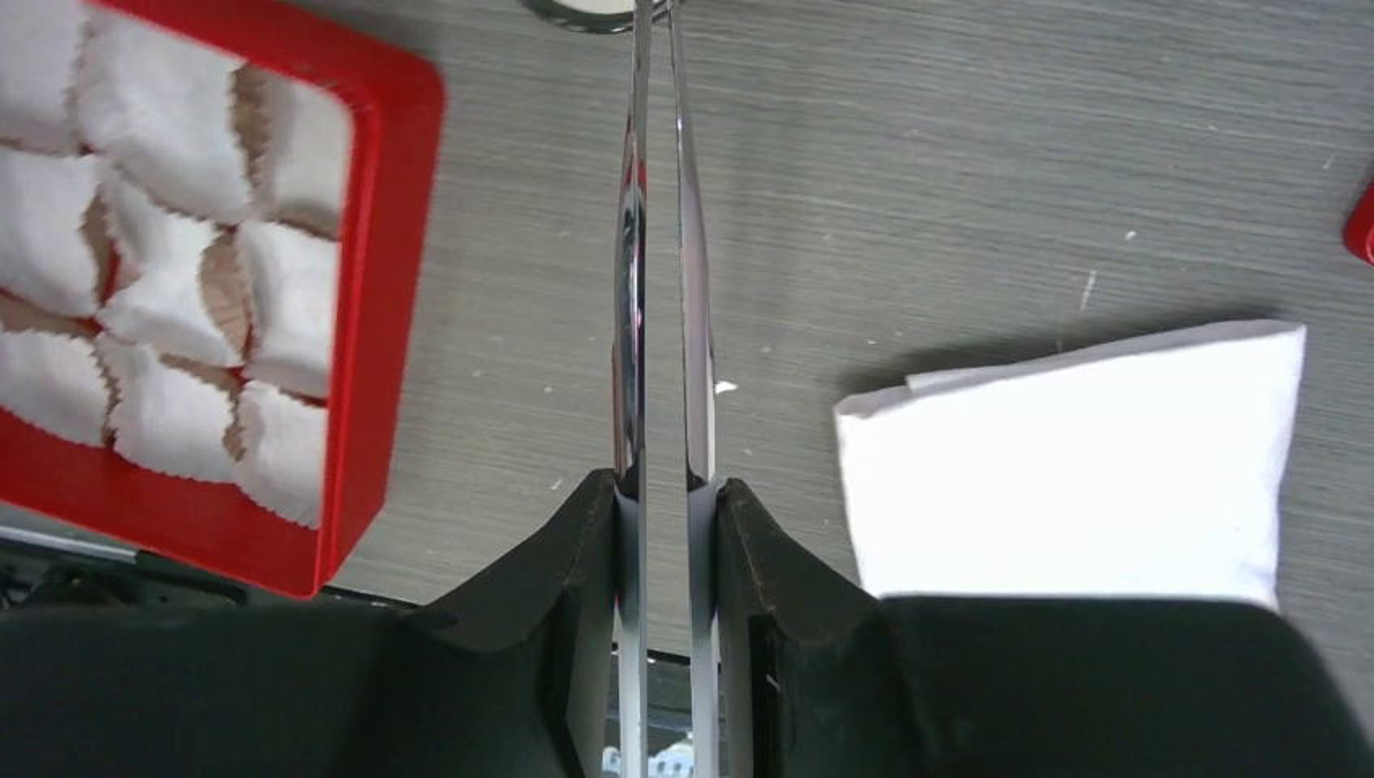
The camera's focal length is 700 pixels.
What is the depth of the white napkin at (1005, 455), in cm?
28.4
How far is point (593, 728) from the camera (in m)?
0.107
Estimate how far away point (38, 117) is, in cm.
28.3
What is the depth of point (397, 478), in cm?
37.5
